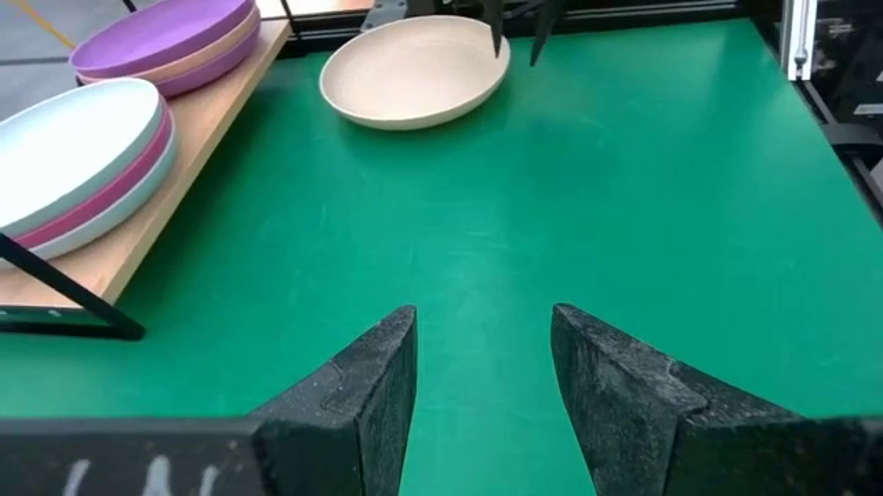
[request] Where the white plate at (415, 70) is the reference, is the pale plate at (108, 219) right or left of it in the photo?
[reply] Left
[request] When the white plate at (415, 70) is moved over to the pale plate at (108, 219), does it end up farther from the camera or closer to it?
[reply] Closer
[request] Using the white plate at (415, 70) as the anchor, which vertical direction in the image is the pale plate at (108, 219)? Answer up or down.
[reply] Down
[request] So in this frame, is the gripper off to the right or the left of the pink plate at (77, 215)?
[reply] Right
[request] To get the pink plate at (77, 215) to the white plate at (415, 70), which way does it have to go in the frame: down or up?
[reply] Up
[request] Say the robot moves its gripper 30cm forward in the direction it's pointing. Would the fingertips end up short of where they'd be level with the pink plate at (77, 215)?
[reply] No
